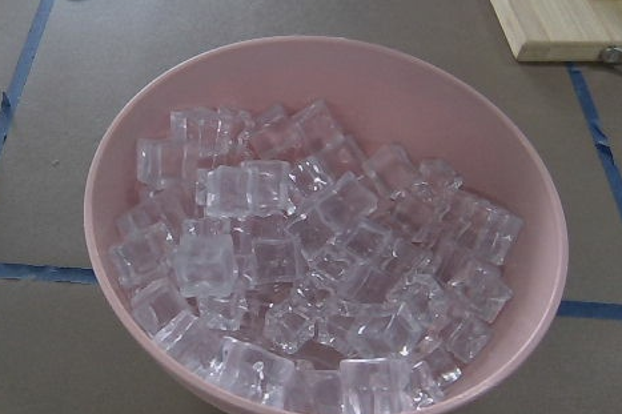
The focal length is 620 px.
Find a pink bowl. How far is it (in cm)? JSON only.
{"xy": [388, 95], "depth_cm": 32.3}
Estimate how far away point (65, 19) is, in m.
0.469
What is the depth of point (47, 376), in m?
0.315
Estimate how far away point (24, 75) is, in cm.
43.4
